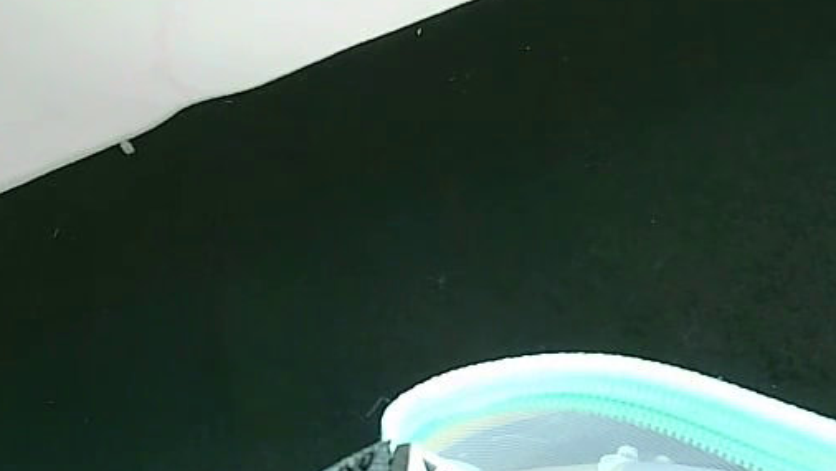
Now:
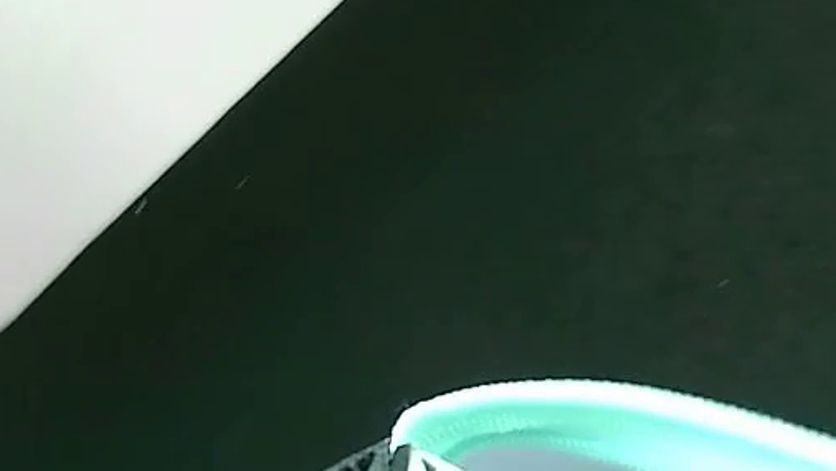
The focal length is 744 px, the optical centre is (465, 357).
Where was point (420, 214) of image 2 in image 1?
[680, 146]
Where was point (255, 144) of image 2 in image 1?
[541, 15]
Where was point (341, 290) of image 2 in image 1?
[572, 188]
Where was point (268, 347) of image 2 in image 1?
[478, 214]
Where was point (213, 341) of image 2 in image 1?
[425, 187]
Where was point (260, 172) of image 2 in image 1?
[535, 44]
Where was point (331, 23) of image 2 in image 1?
out of view
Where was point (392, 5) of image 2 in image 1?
out of view
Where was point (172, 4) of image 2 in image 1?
out of view
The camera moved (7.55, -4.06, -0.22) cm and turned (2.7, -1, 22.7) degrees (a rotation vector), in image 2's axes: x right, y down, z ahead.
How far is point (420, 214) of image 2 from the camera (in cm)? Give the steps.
Same point in image 1: (680, 146)
Lens distortion: small
Corrected for the turn = (680, 146) rotated by (-2.7, 1, -22.7) degrees = (600, 114)
Parallax in x = 600 − 420 = 180 px
Pixels from centre = 600 − 465 = 135 px
Depth = (focal length × move right − pixels from centre × move ahead) ÷ parallax = (744 × 7.55 − 135 × (-0.22)) ÷ 180 = (5617.2 − (-29.7)) ÷ 180 = 5646.9 ÷ 180 = 31.4 cm
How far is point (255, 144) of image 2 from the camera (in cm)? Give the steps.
Same point in image 1: (541, 15)
Lens distortion: small
Corrected for the turn = (541, 15) rotated by (-2.7, 1, -22.7) degrees = (424, 50)
Parallax in x = 424 − 255 = 169 px
Pixels from centre = 424 − 465 = -41 px
Depth = (focal length × move right − pixels from centre × move ahead) ÷ parallax = (744 × 7.55 − (-41) × (-0.22)) ÷ 169 = (5617.2 − 9.02) ÷ 169 = 5608.18 ÷ 169 = 33.2 cm
